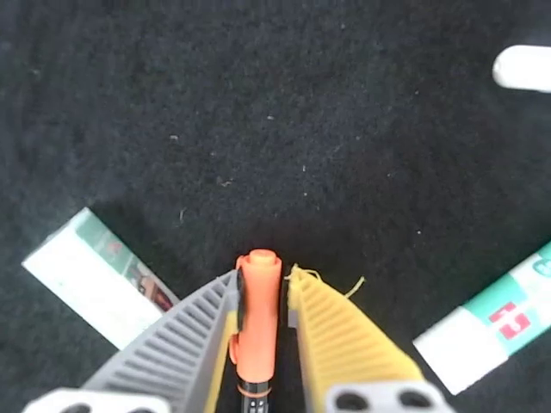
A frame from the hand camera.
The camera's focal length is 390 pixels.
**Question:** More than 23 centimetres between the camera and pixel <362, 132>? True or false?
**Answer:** False.

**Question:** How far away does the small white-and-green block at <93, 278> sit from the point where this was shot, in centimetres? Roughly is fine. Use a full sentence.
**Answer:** From the lens, the small white-and-green block at <93, 278> is about 12 centimetres away.

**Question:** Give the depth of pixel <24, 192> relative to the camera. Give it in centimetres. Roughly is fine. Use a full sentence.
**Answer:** Measured from the camera, pixel <24, 192> is 11 centimetres away.

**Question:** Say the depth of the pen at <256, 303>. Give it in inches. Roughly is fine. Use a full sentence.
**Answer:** Measured from the camera, the pen at <256, 303> is 5 inches away.

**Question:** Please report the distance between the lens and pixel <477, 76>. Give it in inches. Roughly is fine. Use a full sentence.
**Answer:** From where the picture was taken, pixel <477, 76> is about 5 inches away.

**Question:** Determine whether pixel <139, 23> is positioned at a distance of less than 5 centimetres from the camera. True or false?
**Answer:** False.

